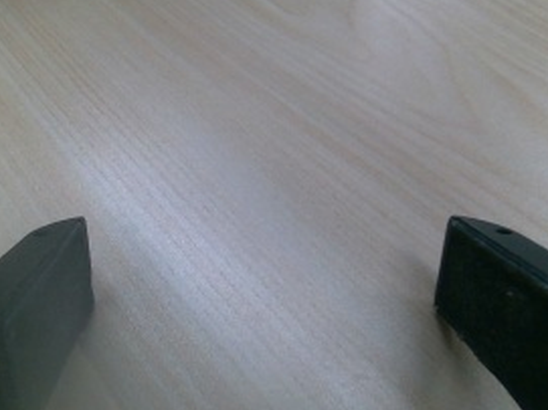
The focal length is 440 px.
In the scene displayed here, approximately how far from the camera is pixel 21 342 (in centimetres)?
6.2

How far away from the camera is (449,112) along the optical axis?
0.456 feet

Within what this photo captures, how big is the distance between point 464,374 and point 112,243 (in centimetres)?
8.8

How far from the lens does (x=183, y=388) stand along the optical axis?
94mm

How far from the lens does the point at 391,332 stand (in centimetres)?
10.4

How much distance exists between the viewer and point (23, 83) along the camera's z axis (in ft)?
0.43

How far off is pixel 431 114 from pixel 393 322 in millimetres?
67

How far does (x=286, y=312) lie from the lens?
0.10 m

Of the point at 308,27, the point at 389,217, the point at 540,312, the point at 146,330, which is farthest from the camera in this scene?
the point at 308,27

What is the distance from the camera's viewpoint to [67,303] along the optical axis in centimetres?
7.8

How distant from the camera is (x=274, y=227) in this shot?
115 mm

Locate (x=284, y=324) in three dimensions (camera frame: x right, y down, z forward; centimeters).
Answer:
(0.2, 2.8, 10.3)

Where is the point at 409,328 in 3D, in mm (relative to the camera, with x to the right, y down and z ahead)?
(31, 29, 105)

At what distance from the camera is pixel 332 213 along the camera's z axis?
118 mm

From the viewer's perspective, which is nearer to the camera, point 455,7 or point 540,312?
point 540,312

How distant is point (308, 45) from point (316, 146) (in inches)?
1.63

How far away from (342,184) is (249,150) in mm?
28

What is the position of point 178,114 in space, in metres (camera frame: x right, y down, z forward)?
(-0.029, -0.027, 0.131)

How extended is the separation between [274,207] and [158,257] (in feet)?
0.11

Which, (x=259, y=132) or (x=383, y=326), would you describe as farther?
(x=259, y=132)

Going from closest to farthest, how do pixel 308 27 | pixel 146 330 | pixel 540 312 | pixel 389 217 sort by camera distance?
pixel 540 312, pixel 146 330, pixel 389 217, pixel 308 27

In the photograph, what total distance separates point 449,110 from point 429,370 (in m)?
0.08

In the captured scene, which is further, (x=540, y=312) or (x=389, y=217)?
(x=389, y=217)
